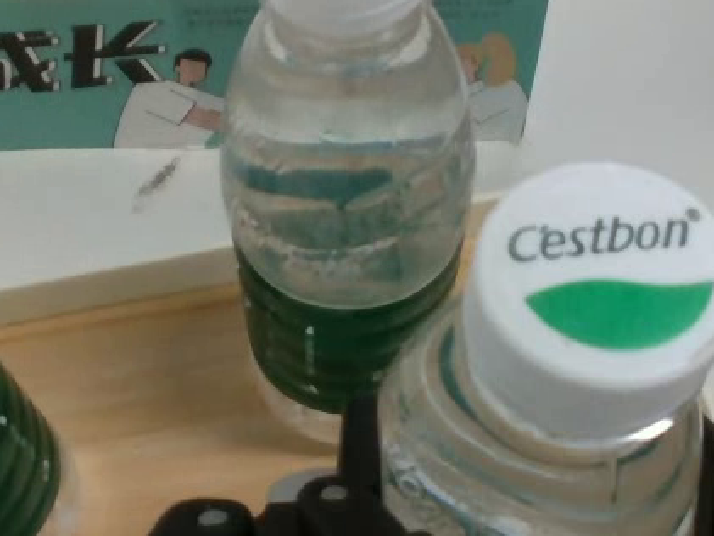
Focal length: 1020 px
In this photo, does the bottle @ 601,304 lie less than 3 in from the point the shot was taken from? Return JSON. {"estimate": false}
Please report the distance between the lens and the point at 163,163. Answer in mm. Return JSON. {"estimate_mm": 390}
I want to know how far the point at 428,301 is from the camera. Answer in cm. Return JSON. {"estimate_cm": 25.1}
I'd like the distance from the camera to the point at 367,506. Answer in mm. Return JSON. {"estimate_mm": 136}
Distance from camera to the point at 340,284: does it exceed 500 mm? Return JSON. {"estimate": false}
